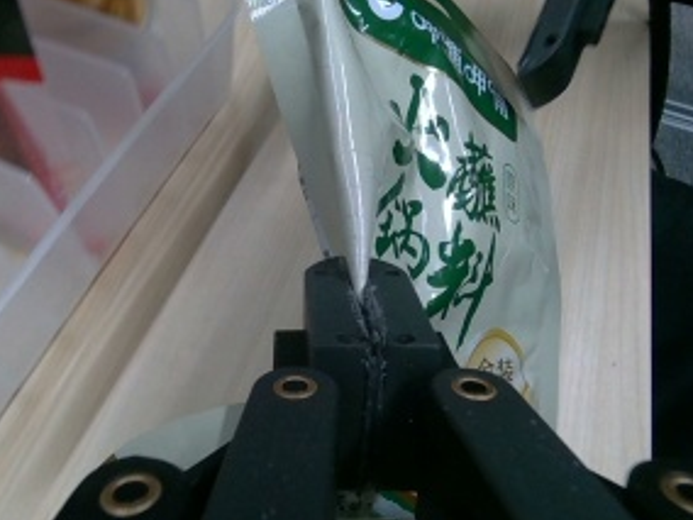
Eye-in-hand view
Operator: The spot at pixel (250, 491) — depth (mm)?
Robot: 53 millimeters
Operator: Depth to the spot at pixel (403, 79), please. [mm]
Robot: 109 millimeters
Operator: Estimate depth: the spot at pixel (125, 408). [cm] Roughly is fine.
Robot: 18 centimeters
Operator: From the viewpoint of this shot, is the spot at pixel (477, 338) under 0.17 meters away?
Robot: Yes
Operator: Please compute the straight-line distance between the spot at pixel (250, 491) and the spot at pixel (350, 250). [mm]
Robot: 50 millimeters
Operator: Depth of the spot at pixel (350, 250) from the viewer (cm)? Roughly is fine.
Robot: 10 centimeters
